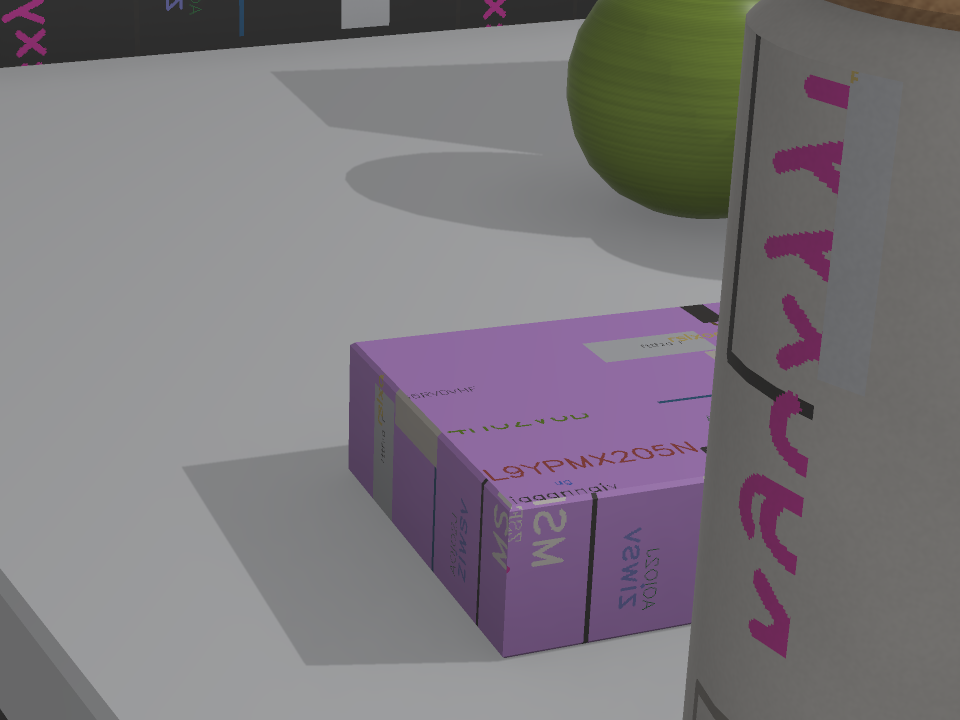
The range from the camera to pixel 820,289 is 20.3 centimetres.
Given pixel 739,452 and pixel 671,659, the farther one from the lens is pixel 671,659.
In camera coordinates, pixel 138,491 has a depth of 36.5 centimetres.
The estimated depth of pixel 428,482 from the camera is 33.3 centimetres.
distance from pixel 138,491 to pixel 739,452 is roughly 17.5 centimetres
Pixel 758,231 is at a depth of 21.2 centimetres.
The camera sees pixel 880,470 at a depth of 20.3 centimetres.
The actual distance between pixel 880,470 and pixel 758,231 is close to 3.1 centimetres.
